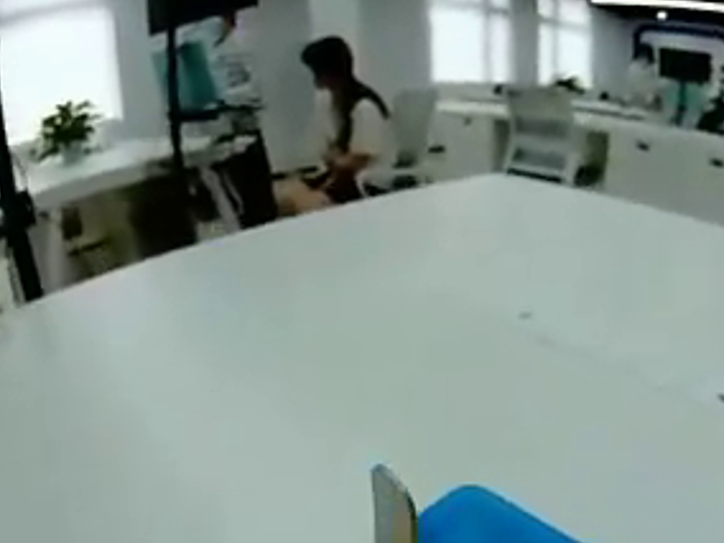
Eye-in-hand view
[INFO] pixel (x=704, y=212) distance from viewpoint: 6.9 feet.
[INFO] Euclidean distance pixel (x=26, y=121) to pixel (x=105, y=75): 2.3 feet.
[INFO] distance between pixel (x=460, y=279) and pixel (x=687, y=136): 7.2 feet.
[INFO] pixel (x=105, y=75) camera distance: 12.1 feet.
